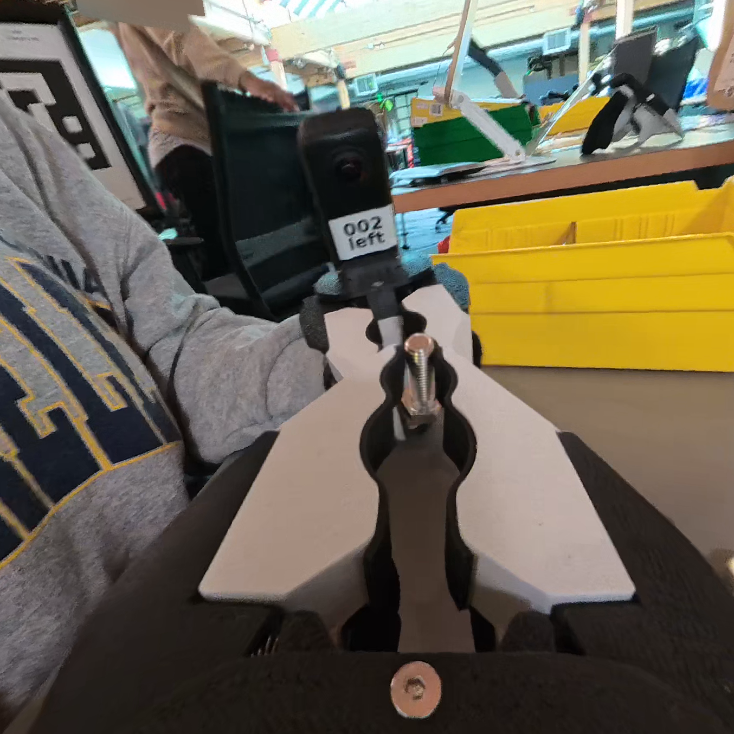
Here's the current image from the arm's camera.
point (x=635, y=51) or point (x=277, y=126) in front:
point (x=277, y=126)
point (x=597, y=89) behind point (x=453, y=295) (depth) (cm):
51.4
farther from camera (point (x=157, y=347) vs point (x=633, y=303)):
point (x=157, y=347)
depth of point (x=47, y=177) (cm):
33.9
